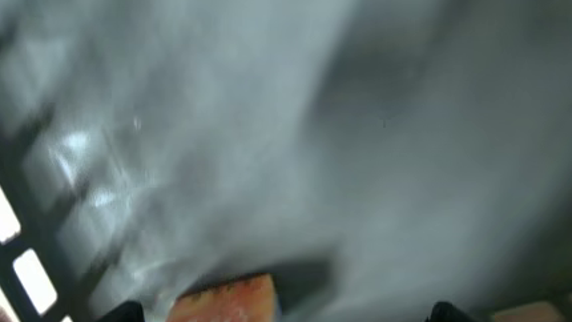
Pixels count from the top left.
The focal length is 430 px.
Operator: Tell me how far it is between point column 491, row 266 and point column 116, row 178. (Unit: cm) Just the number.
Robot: 18.1
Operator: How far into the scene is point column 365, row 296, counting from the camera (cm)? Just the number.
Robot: 21.0
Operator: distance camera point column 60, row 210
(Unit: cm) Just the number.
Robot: 19.5
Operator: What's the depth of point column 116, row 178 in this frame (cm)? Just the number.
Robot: 19.5
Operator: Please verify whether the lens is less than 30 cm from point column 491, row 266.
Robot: Yes
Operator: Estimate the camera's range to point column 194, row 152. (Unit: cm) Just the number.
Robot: 19.1
